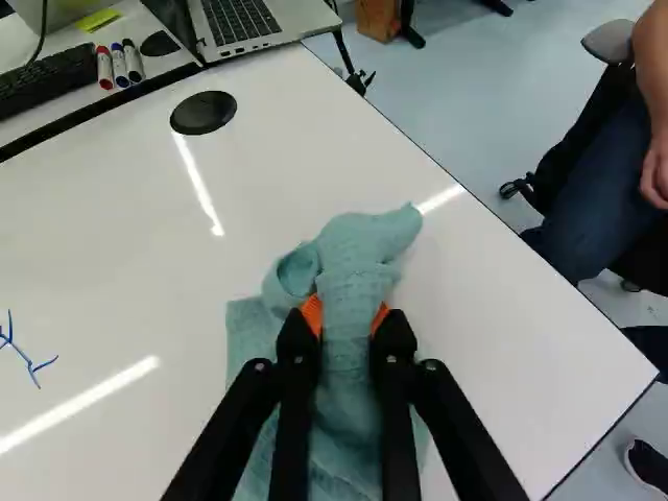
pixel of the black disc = (x=204, y=111)
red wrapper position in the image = not in this picture
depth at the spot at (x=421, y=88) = 1539 millimeters
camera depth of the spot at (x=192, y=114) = 331 millimeters
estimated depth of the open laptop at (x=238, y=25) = 393 millimeters
